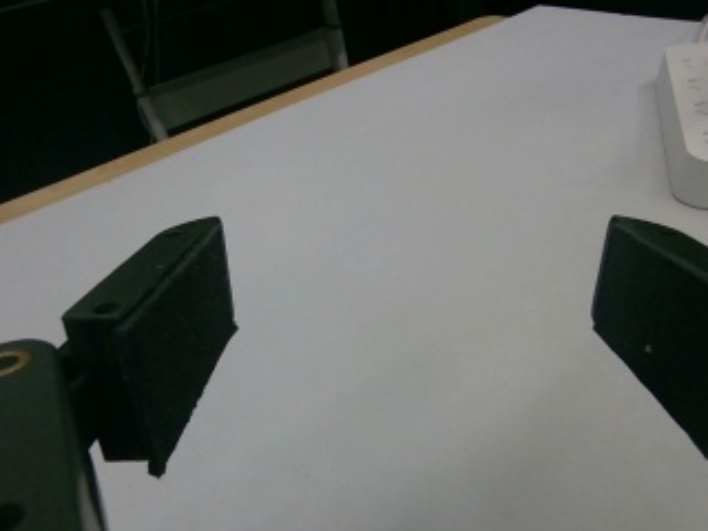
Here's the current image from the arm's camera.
Operator: Camera distance of the spot at <54, 461>? Answer in a sentence.
Robot: The distance from the camera to the spot at <54, 461> is 54 millimetres.
Operator: Camera distance of the spot at <87, 330>? Answer in a sentence.
Robot: The distance from the camera to the spot at <87, 330> is 71 millimetres.
Operator: Camera distance of the spot at <32, 36>? Answer in a sentence.
Robot: The distance from the camera to the spot at <32, 36> is 1426 millimetres.
Operator: Camera distance of the spot at <120, 436>? Answer in a sentence.
Robot: The distance from the camera to the spot at <120, 436> is 77 millimetres.
